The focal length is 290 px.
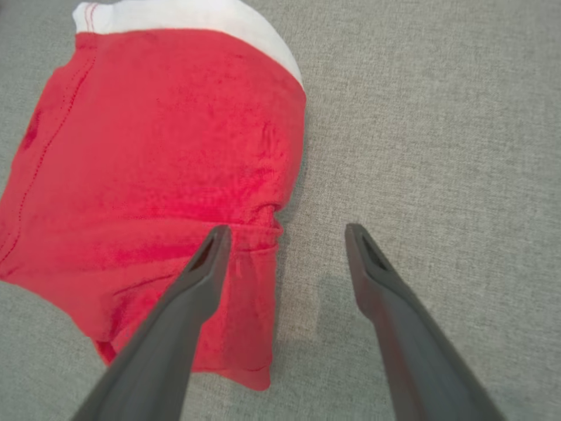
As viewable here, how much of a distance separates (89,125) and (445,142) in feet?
0.617

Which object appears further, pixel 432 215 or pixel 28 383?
pixel 28 383

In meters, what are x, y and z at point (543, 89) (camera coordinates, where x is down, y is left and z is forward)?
(-0.067, -0.147, 0.155)

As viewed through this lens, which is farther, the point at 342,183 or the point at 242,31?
the point at 342,183

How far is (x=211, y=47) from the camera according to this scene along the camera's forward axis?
0.439 ft

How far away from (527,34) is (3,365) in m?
0.398

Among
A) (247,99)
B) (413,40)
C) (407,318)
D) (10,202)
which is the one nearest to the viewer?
(407,318)

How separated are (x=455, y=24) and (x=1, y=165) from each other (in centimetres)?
33.4

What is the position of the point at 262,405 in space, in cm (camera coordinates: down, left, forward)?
(10.0, 0.9, 14.7)

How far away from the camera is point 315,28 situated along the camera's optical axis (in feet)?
0.622

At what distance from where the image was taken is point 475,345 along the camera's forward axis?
135mm

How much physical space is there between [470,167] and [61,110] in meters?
0.226

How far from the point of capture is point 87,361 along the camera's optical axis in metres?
0.170

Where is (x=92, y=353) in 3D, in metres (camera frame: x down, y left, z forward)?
(0.087, 0.114, 0.170)

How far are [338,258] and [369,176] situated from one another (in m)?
0.048

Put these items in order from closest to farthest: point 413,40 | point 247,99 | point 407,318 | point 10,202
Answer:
point 407,318 < point 247,99 < point 10,202 < point 413,40

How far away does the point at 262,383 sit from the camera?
0.143 metres

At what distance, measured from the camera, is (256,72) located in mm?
135

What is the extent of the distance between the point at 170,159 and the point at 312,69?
0.107 m

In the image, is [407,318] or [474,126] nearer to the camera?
[407,318]

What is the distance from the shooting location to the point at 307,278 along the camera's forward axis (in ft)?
0.504

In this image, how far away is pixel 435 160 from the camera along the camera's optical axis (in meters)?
0.155

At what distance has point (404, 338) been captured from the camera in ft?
0.216
